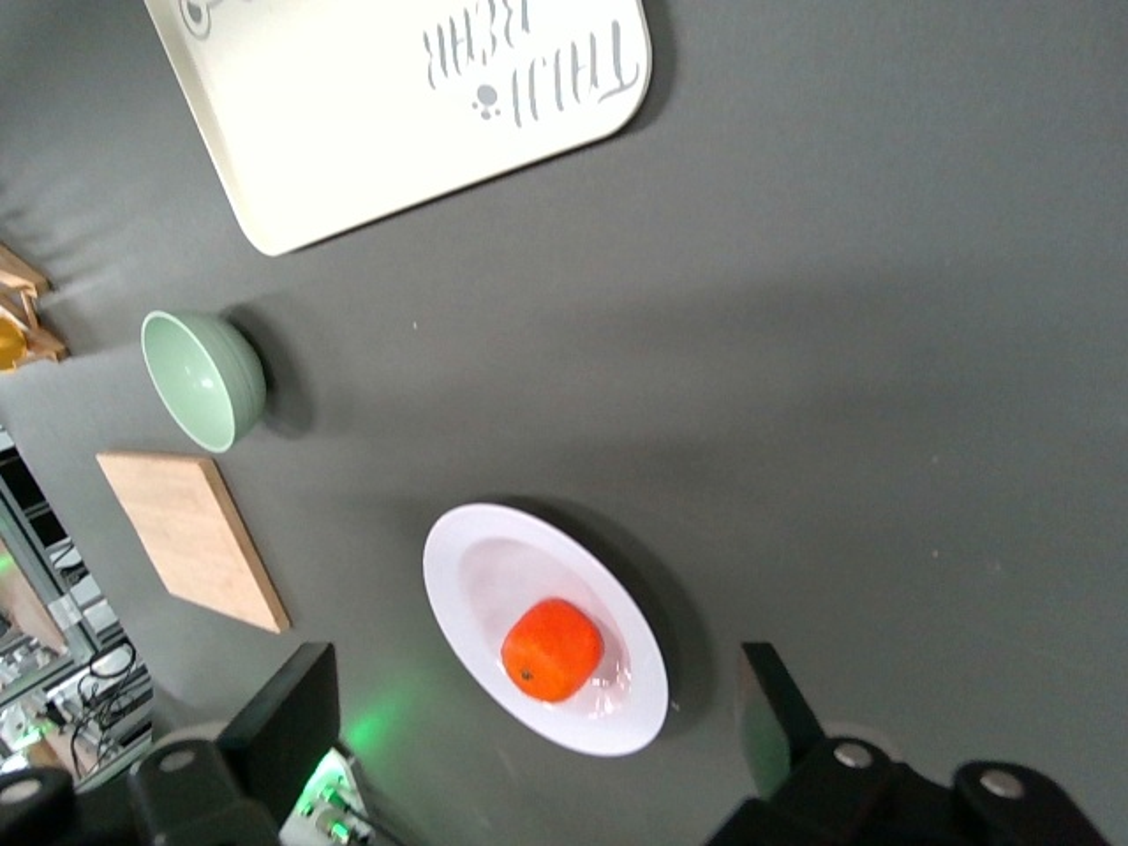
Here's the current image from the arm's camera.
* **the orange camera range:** 47 centimetres
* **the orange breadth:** 7 centimetres
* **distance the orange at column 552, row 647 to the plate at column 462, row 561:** 10 centimetres
